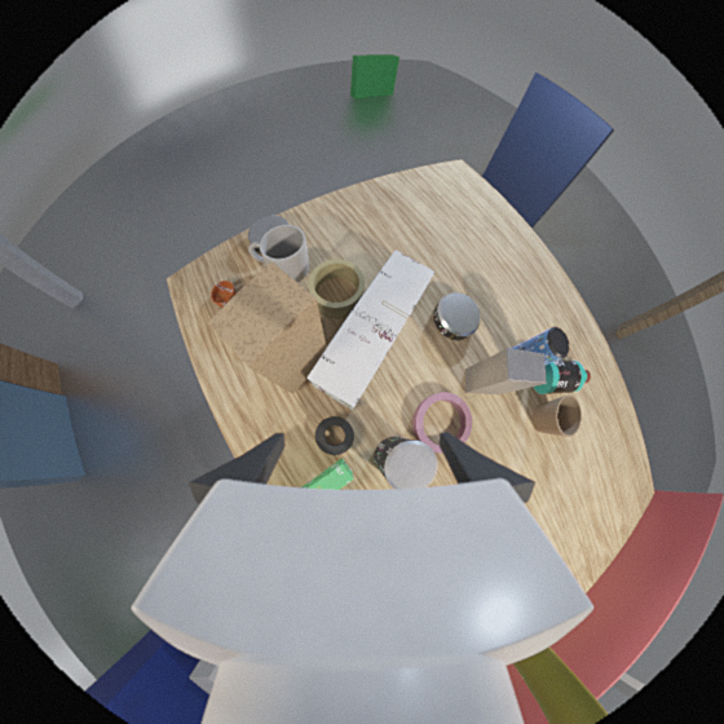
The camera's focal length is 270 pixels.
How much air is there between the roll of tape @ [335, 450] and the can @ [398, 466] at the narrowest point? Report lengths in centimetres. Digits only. 4
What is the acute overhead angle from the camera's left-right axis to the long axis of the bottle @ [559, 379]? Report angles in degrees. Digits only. 0
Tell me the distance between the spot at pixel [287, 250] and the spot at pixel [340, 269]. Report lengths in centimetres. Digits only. 12
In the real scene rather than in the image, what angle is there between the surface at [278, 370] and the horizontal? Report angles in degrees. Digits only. 90
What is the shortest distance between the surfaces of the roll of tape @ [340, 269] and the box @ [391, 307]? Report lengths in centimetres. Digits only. 1
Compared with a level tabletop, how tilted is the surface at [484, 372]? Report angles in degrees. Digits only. 90
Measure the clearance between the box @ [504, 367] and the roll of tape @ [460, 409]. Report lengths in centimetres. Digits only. 2
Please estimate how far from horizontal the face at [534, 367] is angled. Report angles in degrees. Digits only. 0
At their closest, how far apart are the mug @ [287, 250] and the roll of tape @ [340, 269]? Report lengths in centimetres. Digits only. 2
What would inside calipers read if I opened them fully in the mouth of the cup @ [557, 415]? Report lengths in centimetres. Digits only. 7
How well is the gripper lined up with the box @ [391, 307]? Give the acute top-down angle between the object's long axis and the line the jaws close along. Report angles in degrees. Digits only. 59
